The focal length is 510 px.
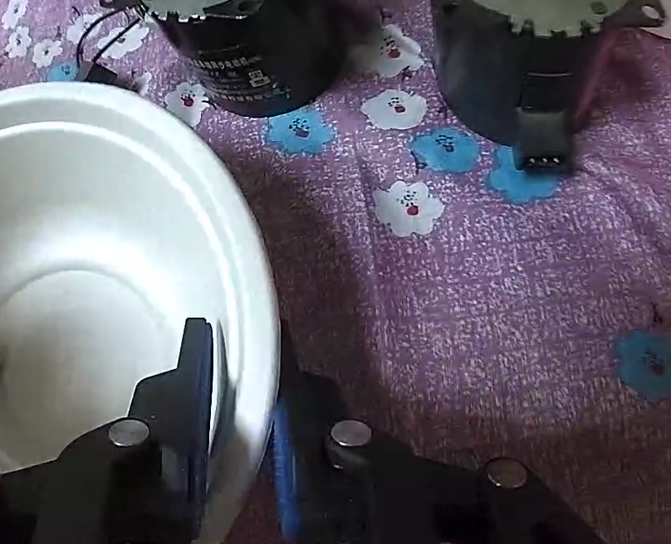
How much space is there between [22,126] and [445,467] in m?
0.148

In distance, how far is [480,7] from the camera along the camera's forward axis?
10.8cm

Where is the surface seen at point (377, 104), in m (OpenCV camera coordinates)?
(0.015, -0.055, 0.165)

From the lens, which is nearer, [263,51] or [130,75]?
[263,51]

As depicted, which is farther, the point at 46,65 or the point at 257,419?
the point at 46,65

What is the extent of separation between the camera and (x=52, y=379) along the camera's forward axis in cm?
14.8

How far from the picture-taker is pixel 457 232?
0.148 meters

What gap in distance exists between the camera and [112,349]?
14.8 centimetres

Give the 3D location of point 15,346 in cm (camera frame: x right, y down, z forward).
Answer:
(-10.9, 3.0, 15.2)

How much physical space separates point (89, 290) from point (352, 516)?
121 mm

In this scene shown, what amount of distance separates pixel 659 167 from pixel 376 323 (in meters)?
0.104

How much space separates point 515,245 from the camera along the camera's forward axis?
14.3 cm

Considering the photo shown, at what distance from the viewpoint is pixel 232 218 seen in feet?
0.354

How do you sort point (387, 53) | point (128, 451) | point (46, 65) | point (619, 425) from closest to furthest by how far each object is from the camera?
point (128, 451)
point (619, 425)
point (387, 53)
point (46, 65)

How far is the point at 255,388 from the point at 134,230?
0.238ft

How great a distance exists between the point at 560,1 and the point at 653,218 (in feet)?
0.236

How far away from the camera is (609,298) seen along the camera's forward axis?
133 millimetres

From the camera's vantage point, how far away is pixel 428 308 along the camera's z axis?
14.3cm

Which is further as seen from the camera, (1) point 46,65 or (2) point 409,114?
(1) point 46,65

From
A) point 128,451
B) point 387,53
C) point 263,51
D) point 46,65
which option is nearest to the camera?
point 128,451

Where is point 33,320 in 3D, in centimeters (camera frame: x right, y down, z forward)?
(-10.2, 2.0, 15.3)

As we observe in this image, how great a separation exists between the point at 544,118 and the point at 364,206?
61mm

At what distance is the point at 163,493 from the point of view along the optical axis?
0.227ft
